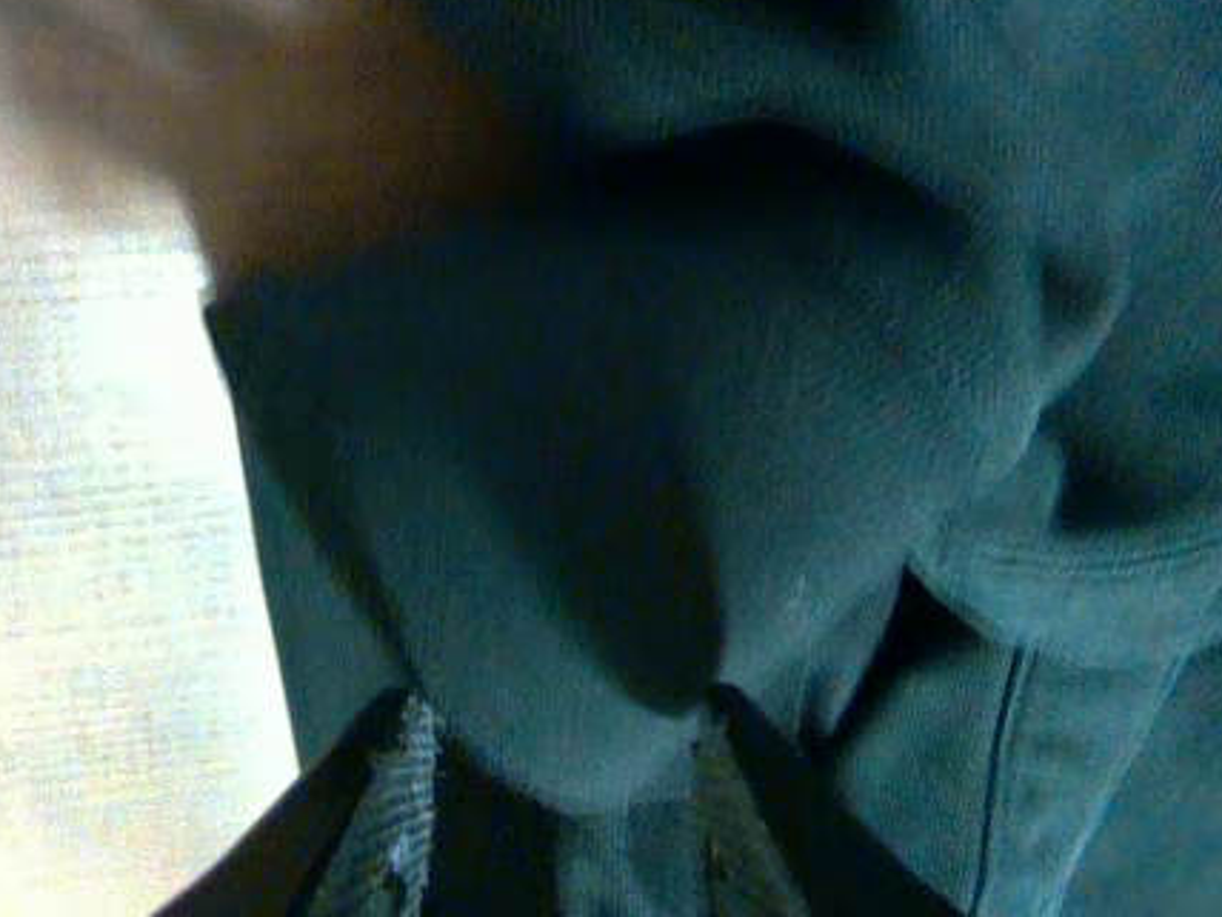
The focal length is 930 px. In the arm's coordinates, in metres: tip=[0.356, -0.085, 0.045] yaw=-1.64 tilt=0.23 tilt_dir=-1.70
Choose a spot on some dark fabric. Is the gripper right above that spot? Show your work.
Dark fabric: pixel (900, 415)
Spot straight below the gripper: (529, 713)
Gap right in the image ≈ 0.040 m
Gap up in the image ≈ 0.029 m
Image right, in the arm's axes = (cos(yaw), sin(yaw)) = (cos(-1.64), sin(-1.64)) = (-0.069, -0.998)
Image up, in the arm's axes = (-sin(yaw), cos(yaw)) = (0.998, -0.069)
Move = gap right · image right + gap up · image up = 0.040 · (-0.069, -0.998) + 0.029 · (0.998, -0.069) = (0.026, -0.042) m
Target = tip + move = (0.356, -0.085) + (0.026, -0.042) = (0.382, -0.127) m
Distance to move = √(0.026² + (-0.042)²) = 0.049 m
Lined up (within 0.02 m)? 0.049 ≥ 0.02, so no
